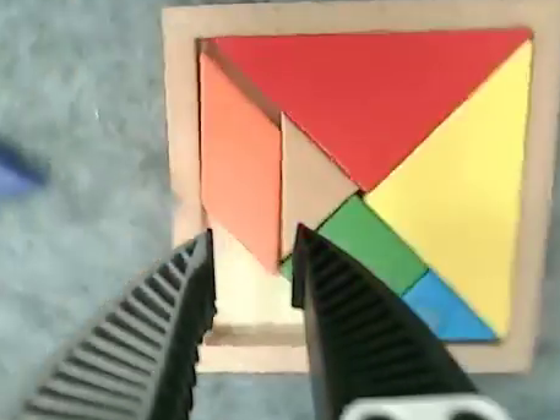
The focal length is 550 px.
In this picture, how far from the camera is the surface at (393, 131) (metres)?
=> 0.177 metres
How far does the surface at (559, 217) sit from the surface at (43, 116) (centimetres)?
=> 18.1 centimetres
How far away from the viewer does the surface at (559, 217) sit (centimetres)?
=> 19.4 centimetres
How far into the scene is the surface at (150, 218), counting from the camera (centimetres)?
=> 19.5 centimetres
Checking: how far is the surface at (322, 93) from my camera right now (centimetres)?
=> 17.5 centimetres
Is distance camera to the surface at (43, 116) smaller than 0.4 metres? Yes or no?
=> Yes
